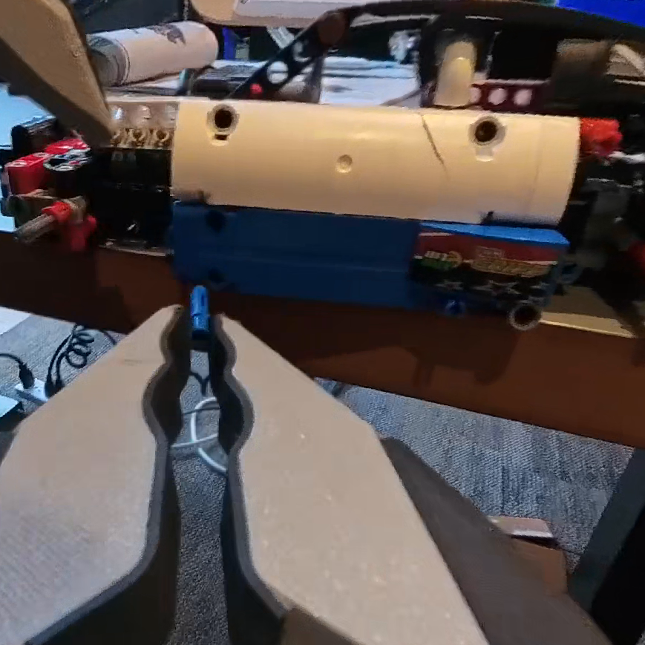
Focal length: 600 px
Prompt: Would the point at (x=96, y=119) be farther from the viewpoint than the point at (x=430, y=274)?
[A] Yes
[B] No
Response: B

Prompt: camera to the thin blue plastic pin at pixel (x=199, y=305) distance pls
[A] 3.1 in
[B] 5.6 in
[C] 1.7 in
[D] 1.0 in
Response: B

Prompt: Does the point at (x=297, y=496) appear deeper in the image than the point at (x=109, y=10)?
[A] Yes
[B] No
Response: B

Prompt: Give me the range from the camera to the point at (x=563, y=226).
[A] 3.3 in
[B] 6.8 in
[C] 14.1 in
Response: B

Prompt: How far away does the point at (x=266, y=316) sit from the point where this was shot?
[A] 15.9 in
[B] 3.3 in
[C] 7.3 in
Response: C

